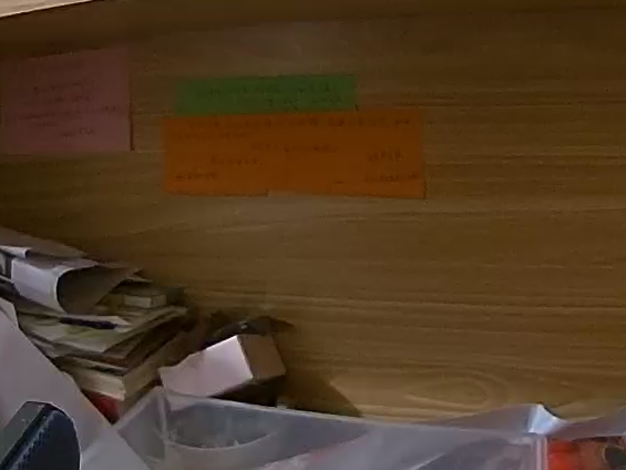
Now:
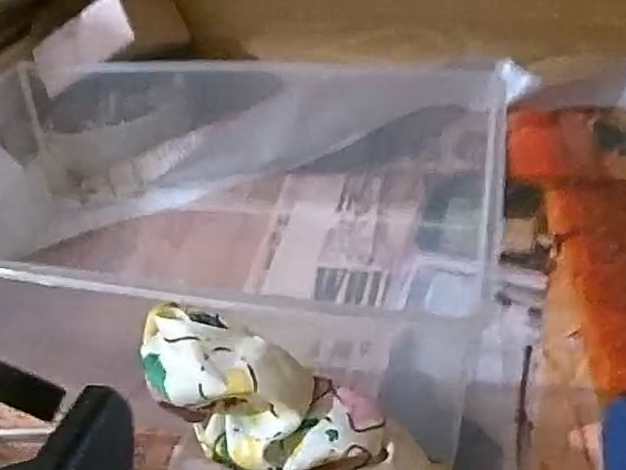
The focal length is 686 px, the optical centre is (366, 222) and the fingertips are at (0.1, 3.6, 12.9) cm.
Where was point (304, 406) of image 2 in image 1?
out of view
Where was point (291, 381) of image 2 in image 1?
out of view
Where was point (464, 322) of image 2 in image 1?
out of view
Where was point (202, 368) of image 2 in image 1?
out of view
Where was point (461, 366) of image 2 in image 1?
out of view
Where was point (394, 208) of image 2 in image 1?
out of view
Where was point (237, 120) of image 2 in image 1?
[333, 450]
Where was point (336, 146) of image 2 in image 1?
out of view
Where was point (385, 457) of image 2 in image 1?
out of view
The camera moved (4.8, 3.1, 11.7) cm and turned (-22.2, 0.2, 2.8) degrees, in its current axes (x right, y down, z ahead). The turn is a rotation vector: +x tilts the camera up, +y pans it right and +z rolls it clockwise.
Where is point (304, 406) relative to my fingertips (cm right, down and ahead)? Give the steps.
Same point in image 1: out of view, so can't triangulate
Depth by eye ~ 15.1 cm
Right of the camera ~ -1.4 cm
Down from the camera ~ 4.2 cm
From the fingertips = (right, down, depth) - fingertips = (-1.4, 4.2, 15.1) - (0.1, 3.6, 12.9) = (-1.5, 0.6, 2.2) cm
Would closing now pinch that exact spot? no
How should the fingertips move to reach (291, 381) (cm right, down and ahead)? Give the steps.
Same point in image 1: out of view, so can't triangulate
Depth by eye ~ 15.2 cm
Right of the camera = (x - centre x) * depth / focal length = (291 - 366) * 15.2 / 686 = -1.7 cm
Down from the camera = (y - centre y) * depth / focal length = (381 - 222) * 15.2 / 686 = 3.5 cm
From the fingertips = (right, down, depth) - fingertips = (-1.7, 3.5, 15.2) - (0.1, 3.6, 12.9) = (-1.8, -0.1, 2.3) cm
Would closing now pinch that exact spot? no
